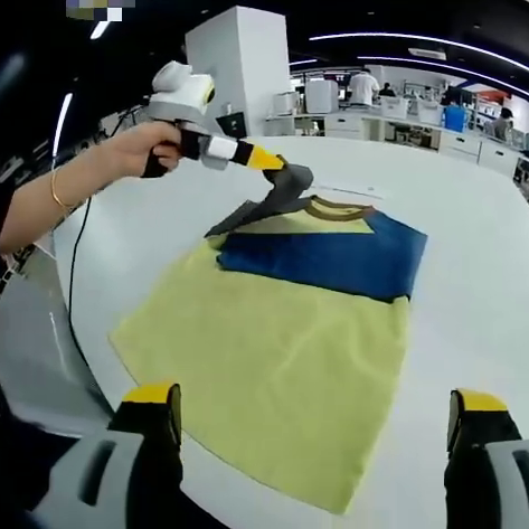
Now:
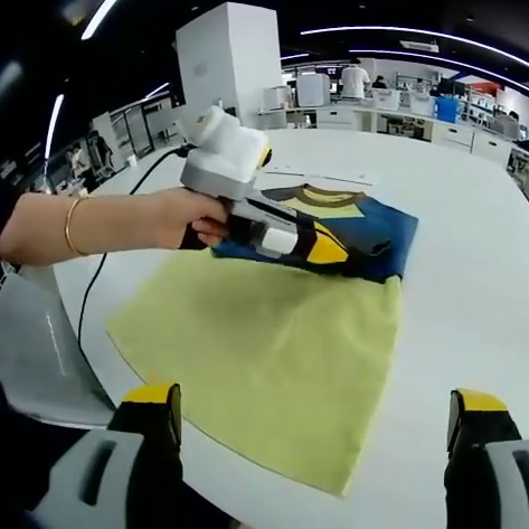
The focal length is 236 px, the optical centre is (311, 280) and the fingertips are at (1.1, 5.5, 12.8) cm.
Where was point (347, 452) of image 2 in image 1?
[350, 473]
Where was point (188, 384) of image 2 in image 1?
[188, 390]
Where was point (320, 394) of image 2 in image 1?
[324, 413]
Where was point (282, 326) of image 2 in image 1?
[287, 342]
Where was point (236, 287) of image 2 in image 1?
[242, 301]
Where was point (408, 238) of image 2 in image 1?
[417, 257]
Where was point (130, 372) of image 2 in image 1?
[130, 381]
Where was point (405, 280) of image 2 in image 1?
[413, 300]
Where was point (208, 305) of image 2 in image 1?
[214, 319]
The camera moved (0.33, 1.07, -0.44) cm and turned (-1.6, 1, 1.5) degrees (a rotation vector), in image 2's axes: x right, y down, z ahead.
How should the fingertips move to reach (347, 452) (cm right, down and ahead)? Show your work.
In image 1: (350, 473)
Lens distortion: too large to triangulate
Depth by eye ≈ 15.0 cm
Right of the camera ≈ 2.9 cm
Down from the camera ≈ 13.7 cm
Offset = (right, down, depth) - fingertips = (2.9, 13.7, 15.0) - (1.1, 5.5, 12.8) = (1.8, 8.2, 2.2) cm
Between the fingers? no
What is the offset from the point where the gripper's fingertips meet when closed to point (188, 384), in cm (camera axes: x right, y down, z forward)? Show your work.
In image 1: (188, 390)
Lens distortion: too large to triangulate
Depth by eye ≈ 19.7 cm
Right of the camera ≈ -12.3 cm
Down from the camera ≈ 10.4 cm
Offset = (right, down, depth) - fingertips = (-12.3, 10.4, 19.7) - (1.1, 5.5, 12.8) = (-13.4, 4.9, 6.9) cm
Between the fingers? no
